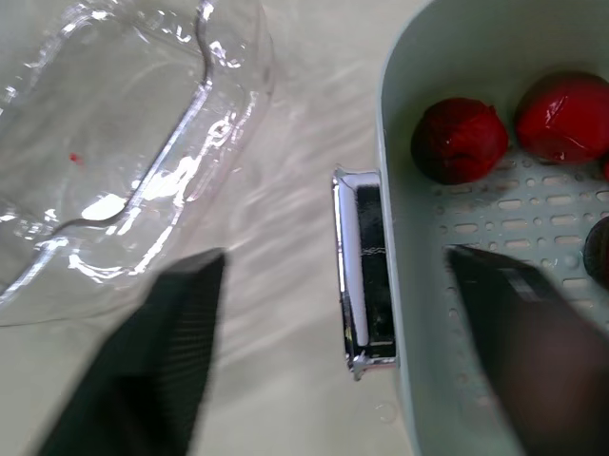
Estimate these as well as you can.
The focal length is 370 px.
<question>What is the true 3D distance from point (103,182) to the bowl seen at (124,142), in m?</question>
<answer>~0.020 m.</answer>
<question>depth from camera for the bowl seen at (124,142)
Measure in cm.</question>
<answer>~16.6 cm.</answer>
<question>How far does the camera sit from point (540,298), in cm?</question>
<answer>~6.9 cm.</answer>
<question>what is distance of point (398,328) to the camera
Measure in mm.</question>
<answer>~77 mm.</answer>
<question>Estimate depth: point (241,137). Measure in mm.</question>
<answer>~156 mm.</answer>
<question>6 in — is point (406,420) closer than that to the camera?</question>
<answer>Yes.</answer>
